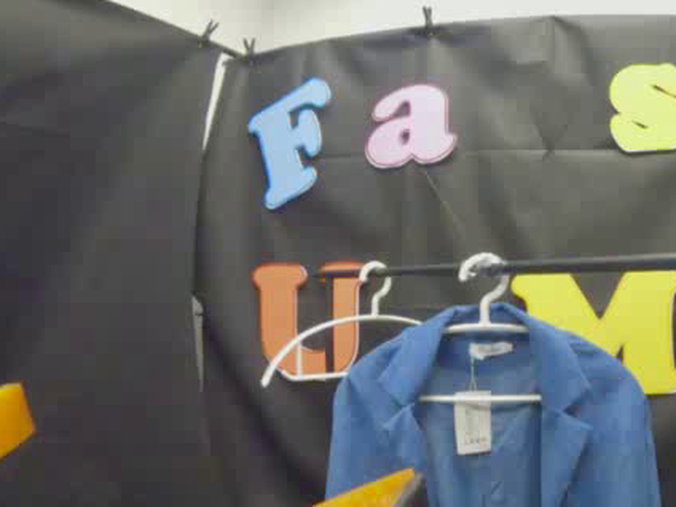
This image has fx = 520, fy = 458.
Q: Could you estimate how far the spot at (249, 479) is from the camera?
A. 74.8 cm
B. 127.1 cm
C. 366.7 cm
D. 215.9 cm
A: B
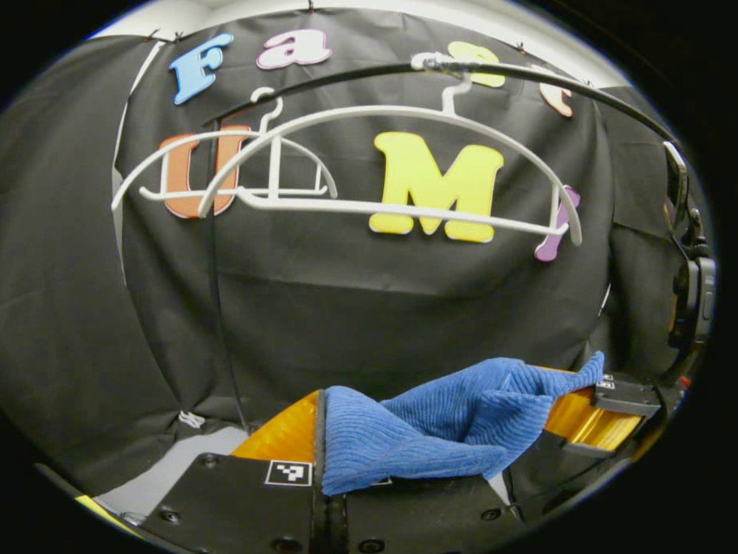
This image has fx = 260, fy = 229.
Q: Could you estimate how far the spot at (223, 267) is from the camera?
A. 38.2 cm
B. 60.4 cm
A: B
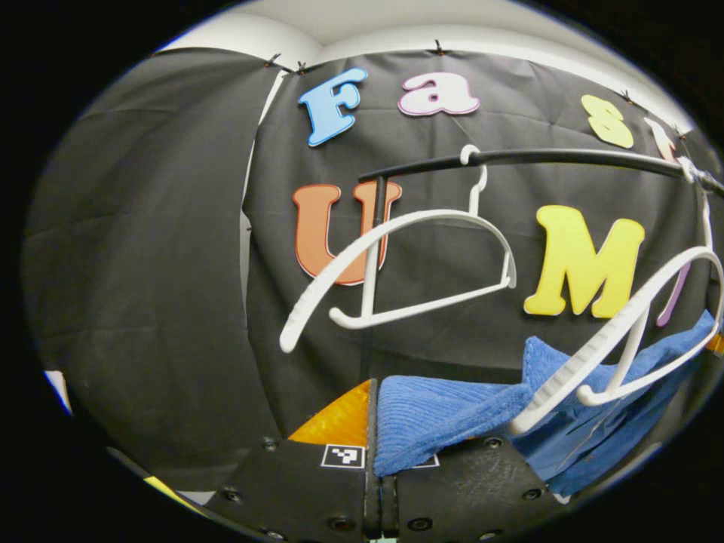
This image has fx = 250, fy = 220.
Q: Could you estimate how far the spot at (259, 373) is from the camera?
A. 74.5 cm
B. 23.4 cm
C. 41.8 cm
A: A
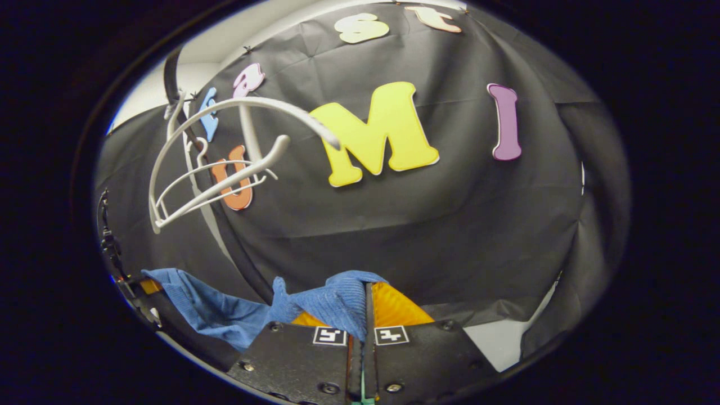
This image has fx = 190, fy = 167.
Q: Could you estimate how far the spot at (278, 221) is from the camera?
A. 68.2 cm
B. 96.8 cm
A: A
